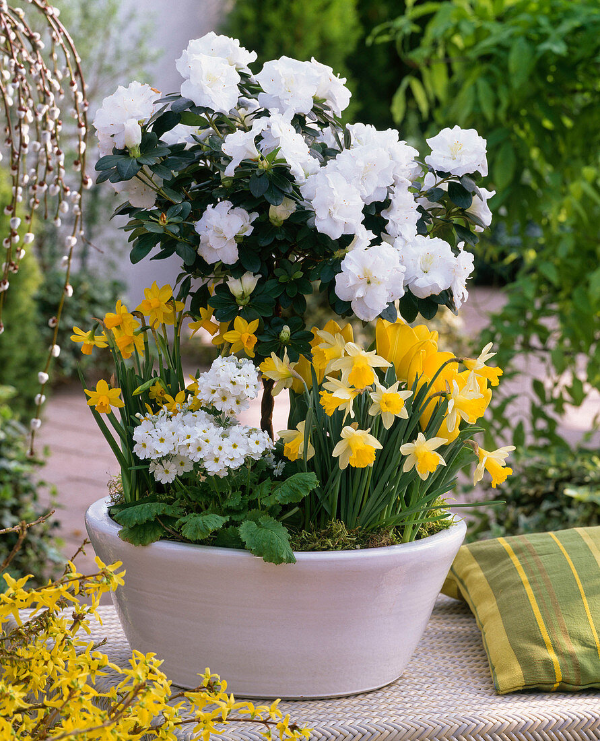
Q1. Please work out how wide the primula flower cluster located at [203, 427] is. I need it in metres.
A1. 0.143 m

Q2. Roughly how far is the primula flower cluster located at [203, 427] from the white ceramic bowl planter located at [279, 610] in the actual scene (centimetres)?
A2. 20.8 cm

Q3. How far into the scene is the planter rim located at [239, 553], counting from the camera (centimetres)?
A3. 124.2 cm

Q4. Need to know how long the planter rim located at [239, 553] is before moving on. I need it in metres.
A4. 0.407 m

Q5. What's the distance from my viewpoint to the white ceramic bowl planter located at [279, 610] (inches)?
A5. 49.7 in

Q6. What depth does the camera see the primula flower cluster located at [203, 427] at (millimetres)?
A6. 1262 mm

